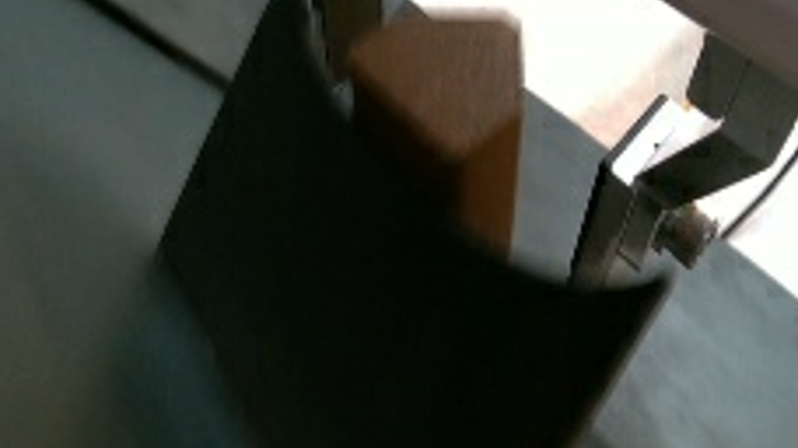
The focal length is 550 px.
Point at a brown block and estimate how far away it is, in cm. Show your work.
Position in the image: (446, 96)
Opposite edges: (369, 134), (519, 134)
Size in pixels = 519 - 369 = 150 px
Physical size: about 3.4 cm
Depth = focal length * physical size / size in pixels = 550 * 3.4 / 150 = 12.5 cm
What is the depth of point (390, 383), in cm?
11.5
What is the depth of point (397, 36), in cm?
13.1
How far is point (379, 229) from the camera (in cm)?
12.1
